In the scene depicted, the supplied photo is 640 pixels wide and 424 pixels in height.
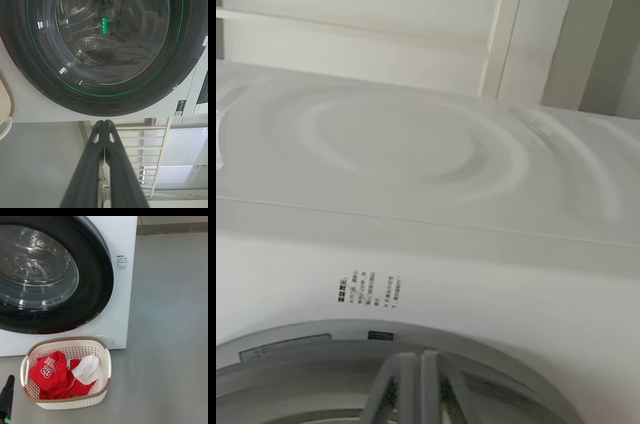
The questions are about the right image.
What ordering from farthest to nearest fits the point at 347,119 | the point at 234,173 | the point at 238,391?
the point at 347,119
the point at 234,173
the point at 238,391

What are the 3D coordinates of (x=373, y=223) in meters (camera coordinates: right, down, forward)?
(-0.045, 0.010, 0.483)

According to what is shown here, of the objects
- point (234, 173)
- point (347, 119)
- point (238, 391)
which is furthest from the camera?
point (347, 119)

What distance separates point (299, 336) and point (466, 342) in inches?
5.36

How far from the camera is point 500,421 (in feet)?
1.551

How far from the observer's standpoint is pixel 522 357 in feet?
1.644

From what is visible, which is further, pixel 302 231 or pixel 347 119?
pixel 347 119

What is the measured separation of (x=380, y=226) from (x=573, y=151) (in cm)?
30.8

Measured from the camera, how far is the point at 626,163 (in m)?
0.688

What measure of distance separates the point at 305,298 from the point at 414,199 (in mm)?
133

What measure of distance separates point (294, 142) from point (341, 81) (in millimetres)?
215

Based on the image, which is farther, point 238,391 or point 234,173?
point 234,173

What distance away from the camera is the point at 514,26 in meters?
1.220

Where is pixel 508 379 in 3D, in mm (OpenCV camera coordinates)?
(64, 136, 473)

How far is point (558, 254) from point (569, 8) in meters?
0.922

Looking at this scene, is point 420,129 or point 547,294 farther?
point 420,129

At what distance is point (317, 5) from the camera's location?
126.3 cm

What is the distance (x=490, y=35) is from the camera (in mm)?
1234

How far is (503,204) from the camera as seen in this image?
0.547m

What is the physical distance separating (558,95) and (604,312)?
861mm

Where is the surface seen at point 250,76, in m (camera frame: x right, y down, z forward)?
(-0.221, -0.167, 0.748)

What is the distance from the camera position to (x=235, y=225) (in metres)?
0.451

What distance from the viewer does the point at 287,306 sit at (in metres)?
0.468
